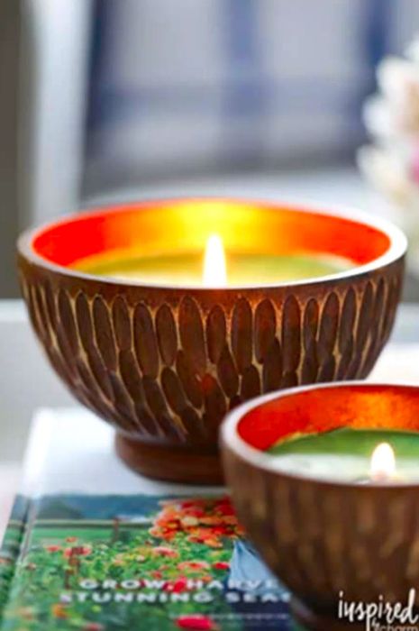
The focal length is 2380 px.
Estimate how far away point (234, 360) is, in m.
0.80
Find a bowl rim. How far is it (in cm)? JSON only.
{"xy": [266, 204], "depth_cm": 91.7}
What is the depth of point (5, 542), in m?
0.78
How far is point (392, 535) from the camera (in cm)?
67.6
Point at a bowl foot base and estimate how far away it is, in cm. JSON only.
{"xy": [170, 462], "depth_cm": 83.5}
